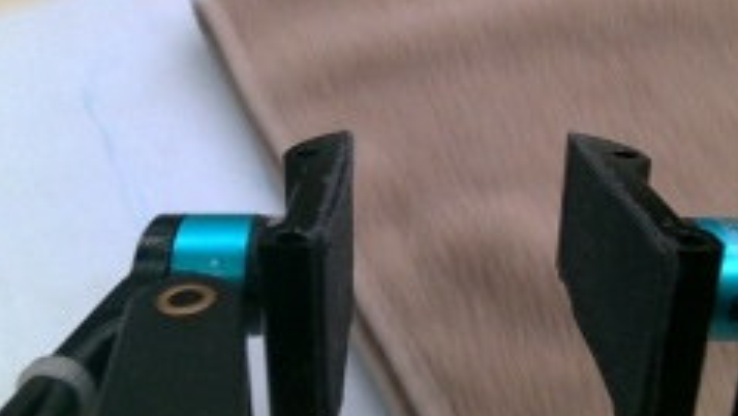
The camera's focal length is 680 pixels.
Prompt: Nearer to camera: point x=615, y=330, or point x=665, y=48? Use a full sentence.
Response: Looking at point x=615, y=330 and point x=665, y=48, the camera sits closer to point x=615, y=330.

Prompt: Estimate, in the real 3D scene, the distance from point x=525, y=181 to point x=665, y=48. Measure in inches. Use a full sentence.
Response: As the crow flies, point x=525, y=181 to point x=665, y=48 is 3.2 inches.

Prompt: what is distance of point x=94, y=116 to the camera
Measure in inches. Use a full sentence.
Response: In camera coordinates, point x=94, y=116 has a depth of 8.4 inches.

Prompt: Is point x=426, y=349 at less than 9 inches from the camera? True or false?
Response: True

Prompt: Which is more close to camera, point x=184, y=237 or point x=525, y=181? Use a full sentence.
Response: Of point x=184, y=237 and point x=525, y=181, nearest the camera position is point x=184, y=237.

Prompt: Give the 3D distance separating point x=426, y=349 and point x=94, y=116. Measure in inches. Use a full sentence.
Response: The Euclidean distance from point x=426, y=349 to point x=94, y=116 measures 5.0 inches.

